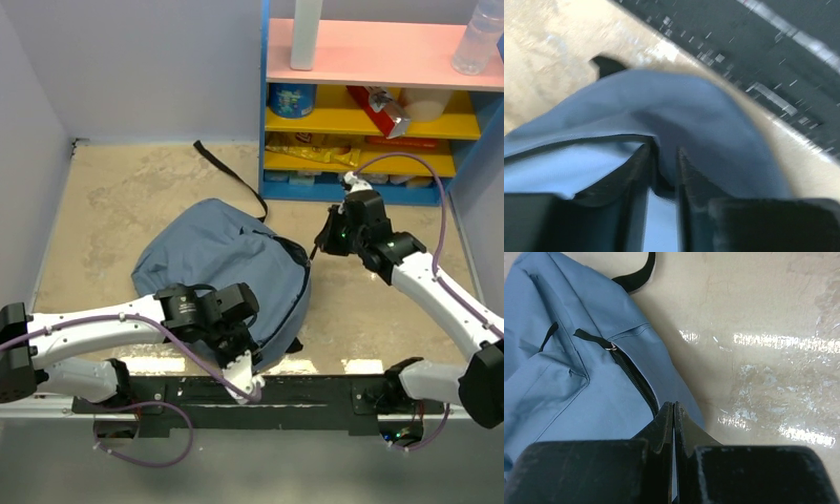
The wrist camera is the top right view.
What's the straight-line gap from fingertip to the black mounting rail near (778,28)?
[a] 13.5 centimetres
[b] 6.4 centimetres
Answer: a
